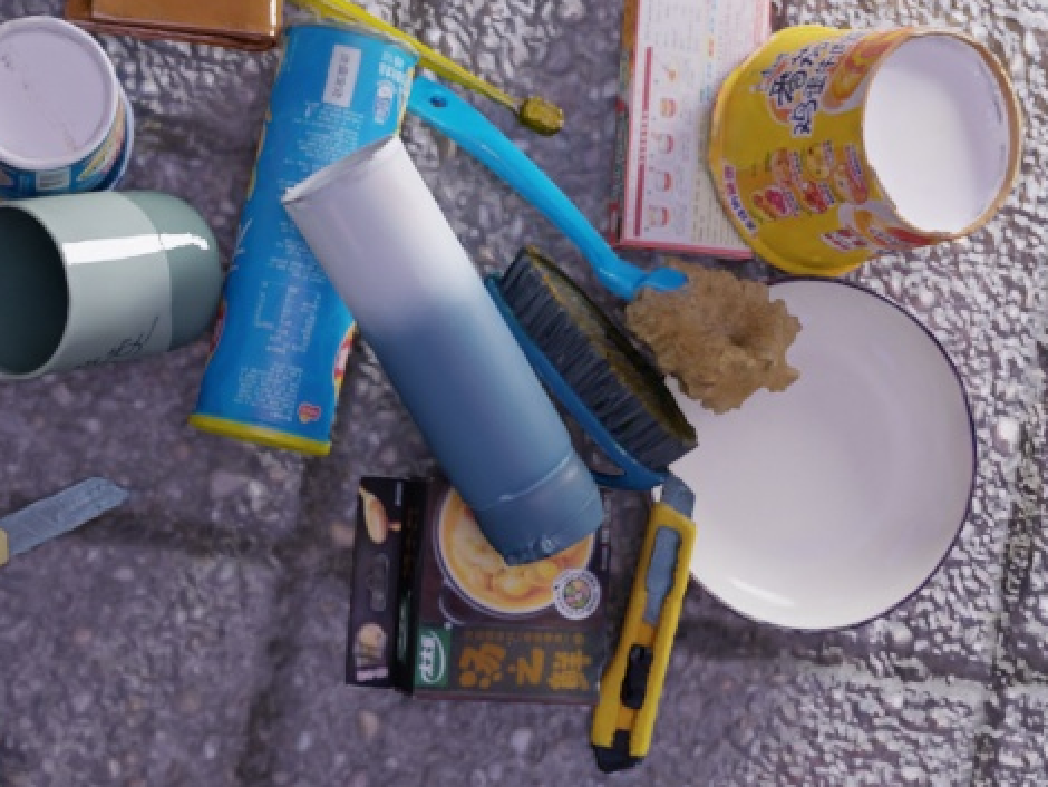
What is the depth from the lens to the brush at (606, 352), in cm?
105.3
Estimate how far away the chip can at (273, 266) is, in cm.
102.4
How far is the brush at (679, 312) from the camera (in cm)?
105.1
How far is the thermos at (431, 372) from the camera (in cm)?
98.7
